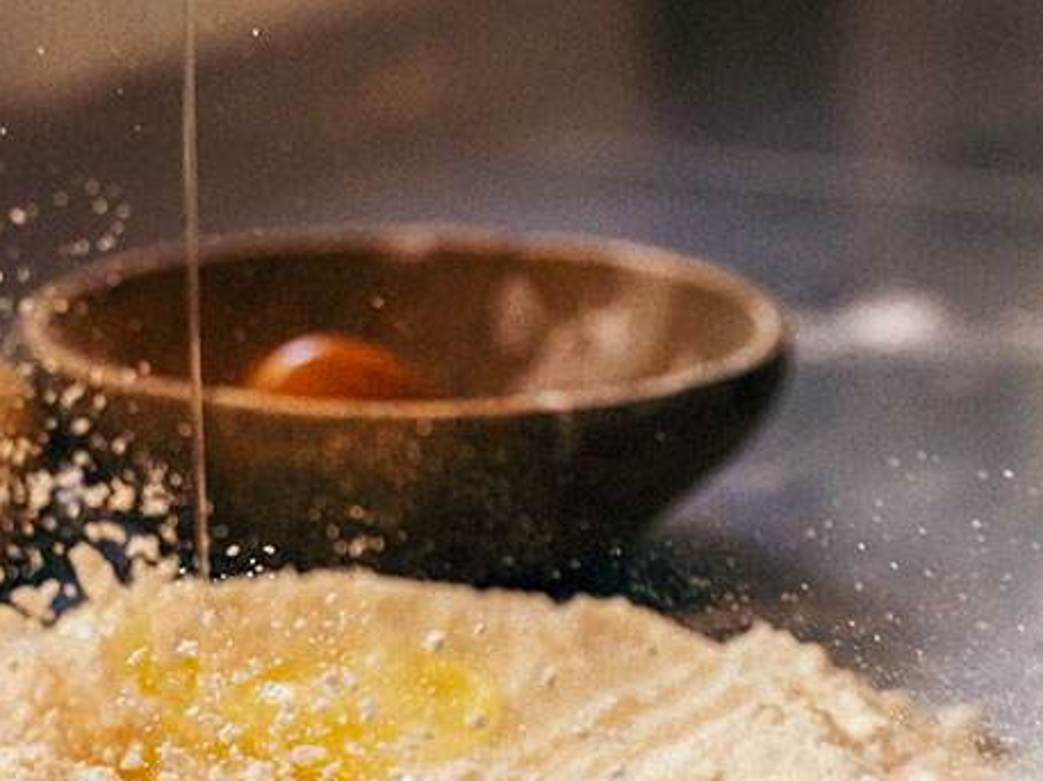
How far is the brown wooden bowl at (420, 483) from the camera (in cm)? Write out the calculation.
Edges: (19, 344), (777, 397)
Actual span ≈ 18.9 cm
Span in the image = √((777 − 19)² + (397 − 344)²) = 760 px
Focal length ≈ 3050 px
Depth = focal length × actual span ÷ span in the image = 3050 × 18.9 ÷ 760 = 75.8 cm
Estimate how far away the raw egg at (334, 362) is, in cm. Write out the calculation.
Edges: (245, 378), (422, 383)
Actual span ≈ 4.6 cm
Span in the image = √((422 − 245)² + (383 − 378)²) = 177 px
Depth = focal length × actual span ÷ span in the image = 3050 × 4.6 ÷ 177 = 79.3 cm
